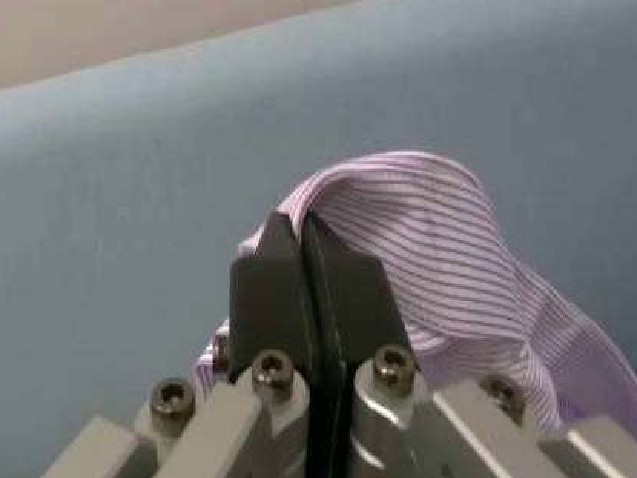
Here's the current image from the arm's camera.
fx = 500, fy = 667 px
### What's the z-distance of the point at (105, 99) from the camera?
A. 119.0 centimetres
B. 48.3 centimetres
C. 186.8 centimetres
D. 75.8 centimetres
B

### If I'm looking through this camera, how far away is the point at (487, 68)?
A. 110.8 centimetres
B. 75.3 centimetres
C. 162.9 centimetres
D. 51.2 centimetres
D

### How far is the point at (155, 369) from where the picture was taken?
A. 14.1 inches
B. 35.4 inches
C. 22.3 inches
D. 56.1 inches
C

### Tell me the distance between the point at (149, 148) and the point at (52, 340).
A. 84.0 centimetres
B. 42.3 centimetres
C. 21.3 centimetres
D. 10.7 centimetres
C

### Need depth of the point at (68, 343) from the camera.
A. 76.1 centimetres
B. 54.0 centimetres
B

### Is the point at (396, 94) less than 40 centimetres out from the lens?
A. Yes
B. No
B

